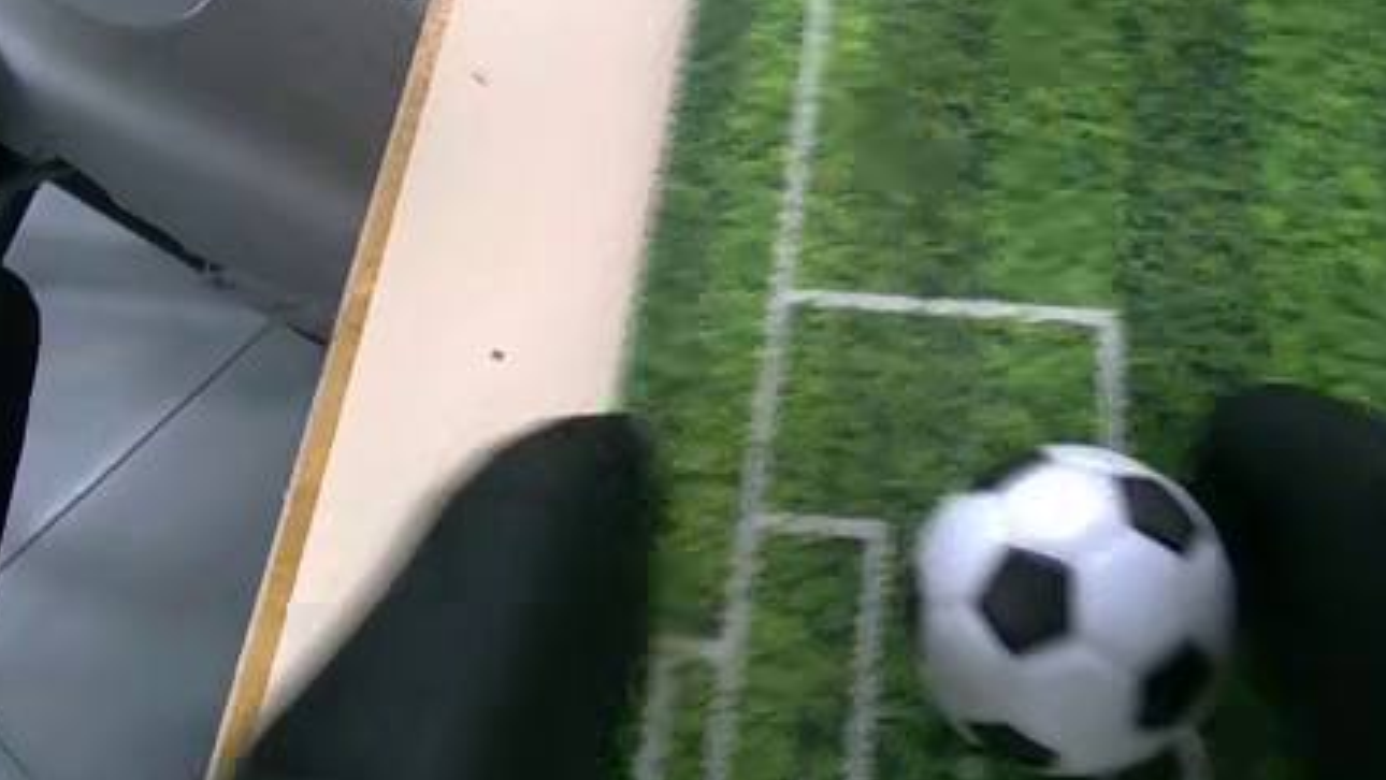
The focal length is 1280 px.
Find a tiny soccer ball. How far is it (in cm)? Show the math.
Pixel: (1074, 588)
Edge pixels: (1073, 446), (1073, 775)
Size in pixels = 775 - 446 = 329 px
True size ≈ 2.2 cm
Depth = focal length * true size / size in pixels = 1280 * 2.2 / 329 = 8.6 cm
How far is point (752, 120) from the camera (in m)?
0.125
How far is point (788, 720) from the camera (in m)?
0.099
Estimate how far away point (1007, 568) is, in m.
0.085
